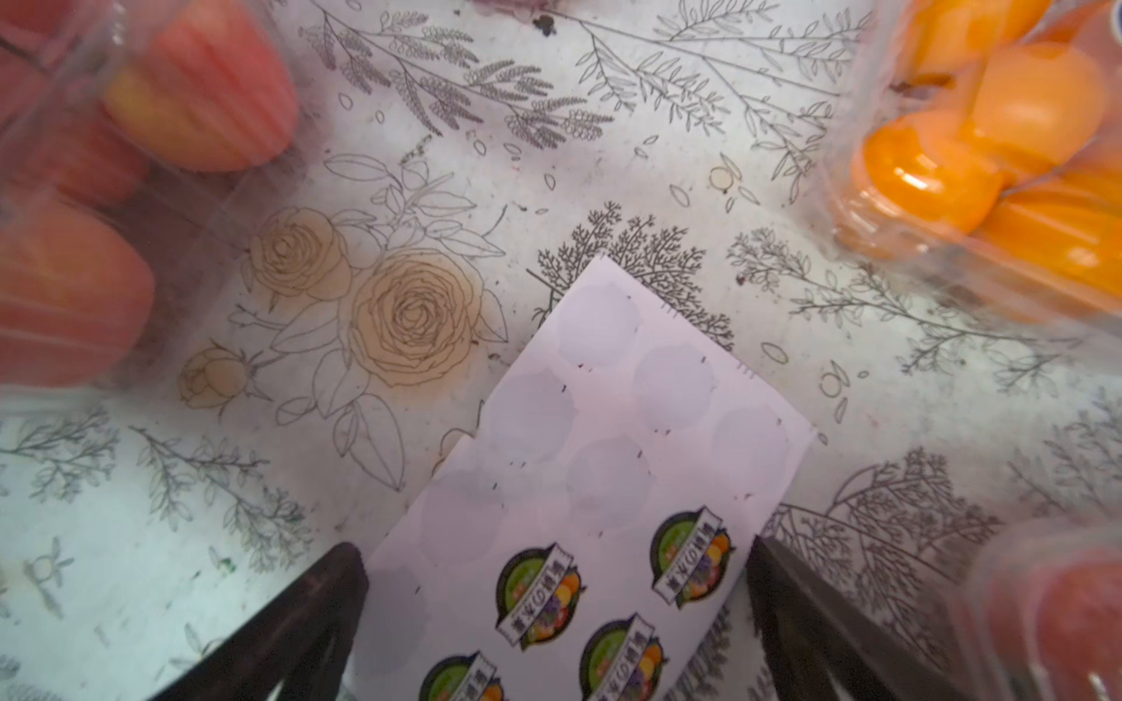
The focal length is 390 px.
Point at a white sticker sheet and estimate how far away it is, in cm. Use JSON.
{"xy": [608, 424], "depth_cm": 10.7}
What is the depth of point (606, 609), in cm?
9.8
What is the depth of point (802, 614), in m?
0.077
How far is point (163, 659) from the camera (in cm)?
9.6
